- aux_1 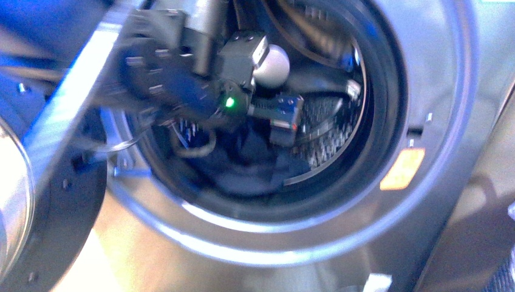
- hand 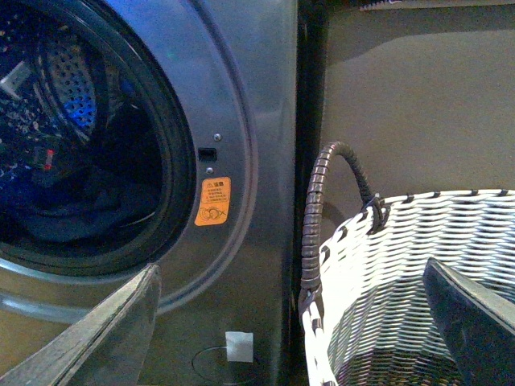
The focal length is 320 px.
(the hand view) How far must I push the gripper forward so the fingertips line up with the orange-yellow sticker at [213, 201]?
about 22.9 cm
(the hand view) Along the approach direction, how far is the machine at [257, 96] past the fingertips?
about 22.5 cm
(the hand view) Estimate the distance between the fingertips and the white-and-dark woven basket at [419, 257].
about 33.7 cm
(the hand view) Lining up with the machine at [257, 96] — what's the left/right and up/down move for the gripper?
left: 0.9 cm, then up: 0.2 cm
